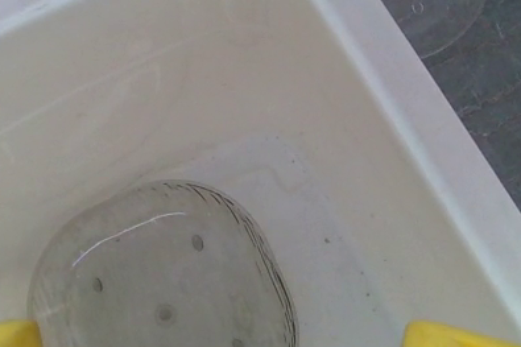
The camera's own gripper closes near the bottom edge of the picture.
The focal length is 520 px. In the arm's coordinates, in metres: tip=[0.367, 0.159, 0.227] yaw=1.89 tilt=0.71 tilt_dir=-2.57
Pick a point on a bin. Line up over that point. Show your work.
Bin: at (344, 301)
Where the gripper would land: (299, 295)
Error right in the image ≈ 0.025 m
Error up in the image ≈ -0.004 m
Image right, in the arm's axes = (cos(yaw), sin(yaw)) = (cos(1.89), sin(1.89)) = (-0.314, 0.949)
Image up, in the arm's axes = (-sin(yaw), cos(yaw)) = (-0.949, -0.314)
Move = error right × image right + error up × image up = 0.025 × (-0.314, 0.949) + (-0.004) × (-0.949, -0.314) = (-0.004, 0.025) m
Target = tip + move = (0.367, 0.159) + (-0.004, 0.025) = (0.363, 0.184) m
Distance to move = √((-0.004)² + 0.025²) = 0.025 m
Already lined up (within 0.02 m)? 0.025 ≥ 0.02, so no
